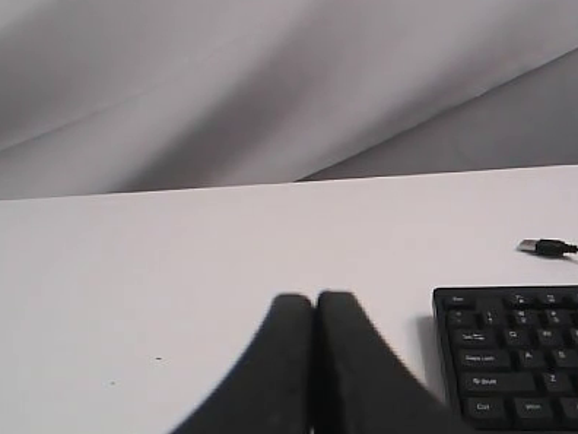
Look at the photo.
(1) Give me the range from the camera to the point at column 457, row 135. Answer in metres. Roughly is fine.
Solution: 0.83m
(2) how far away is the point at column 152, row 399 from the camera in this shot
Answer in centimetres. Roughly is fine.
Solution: 42cm
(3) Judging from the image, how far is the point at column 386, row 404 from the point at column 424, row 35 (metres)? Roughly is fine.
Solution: 0.71m
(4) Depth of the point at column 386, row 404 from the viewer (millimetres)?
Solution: 82mm
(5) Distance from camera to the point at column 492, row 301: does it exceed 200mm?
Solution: Yes
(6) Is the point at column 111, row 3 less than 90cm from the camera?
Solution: Yes
